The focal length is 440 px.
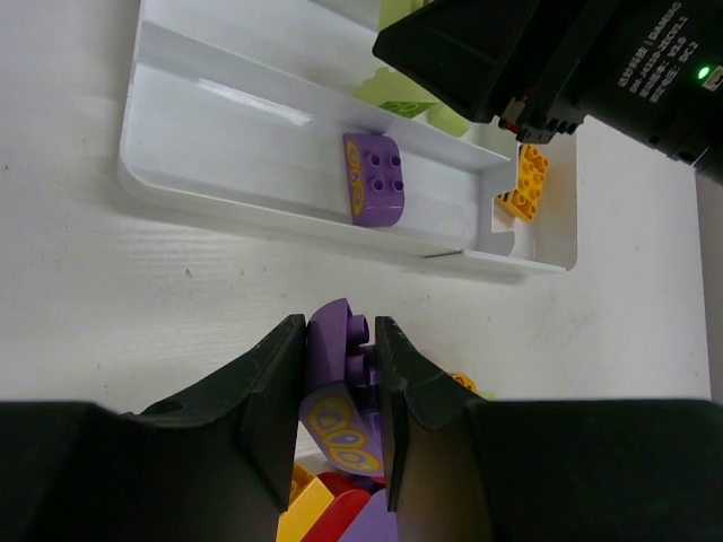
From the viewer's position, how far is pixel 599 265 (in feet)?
1.523

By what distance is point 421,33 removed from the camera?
0.206m

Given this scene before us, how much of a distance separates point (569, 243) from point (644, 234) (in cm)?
22.5

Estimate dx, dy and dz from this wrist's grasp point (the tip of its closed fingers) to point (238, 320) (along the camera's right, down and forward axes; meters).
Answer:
(-0.066, 0.008, 0.105)

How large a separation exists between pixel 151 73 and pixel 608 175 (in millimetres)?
458

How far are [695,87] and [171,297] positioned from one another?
0.246 metres

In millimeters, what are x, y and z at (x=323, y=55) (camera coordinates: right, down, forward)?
(-27, -147, 291)

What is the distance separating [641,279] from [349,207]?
0.400 m

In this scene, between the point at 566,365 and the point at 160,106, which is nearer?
the point at 160,106

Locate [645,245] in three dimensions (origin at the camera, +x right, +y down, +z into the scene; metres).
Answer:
(0.337, -0.038, 0.523)

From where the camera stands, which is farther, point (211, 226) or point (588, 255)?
point (588, 255)

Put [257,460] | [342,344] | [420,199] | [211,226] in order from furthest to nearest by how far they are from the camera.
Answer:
[420,199], [211,226], [342,344], [257,460]

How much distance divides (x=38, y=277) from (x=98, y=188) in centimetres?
5.1

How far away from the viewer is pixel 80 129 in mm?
217

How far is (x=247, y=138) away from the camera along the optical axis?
0.856ft

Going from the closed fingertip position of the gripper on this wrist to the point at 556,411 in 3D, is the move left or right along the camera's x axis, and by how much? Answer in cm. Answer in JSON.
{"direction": "right", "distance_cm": 2.1}

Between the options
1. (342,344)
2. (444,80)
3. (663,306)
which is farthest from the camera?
(663,306)

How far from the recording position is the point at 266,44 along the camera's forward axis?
0.885 feet

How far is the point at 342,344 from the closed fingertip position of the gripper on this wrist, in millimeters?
22

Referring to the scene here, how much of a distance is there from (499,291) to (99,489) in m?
0.367

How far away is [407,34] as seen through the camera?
0.693 ft

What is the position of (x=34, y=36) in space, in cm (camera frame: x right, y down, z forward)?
(-15.8, -11.5, 21.0)

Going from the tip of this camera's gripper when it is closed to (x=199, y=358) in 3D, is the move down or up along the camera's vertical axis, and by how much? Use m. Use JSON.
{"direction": "down", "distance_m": 0.028}

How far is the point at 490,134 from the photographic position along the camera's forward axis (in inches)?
14.08

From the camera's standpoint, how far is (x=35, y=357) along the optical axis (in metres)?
0.202

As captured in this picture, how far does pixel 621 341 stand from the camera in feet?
1.574
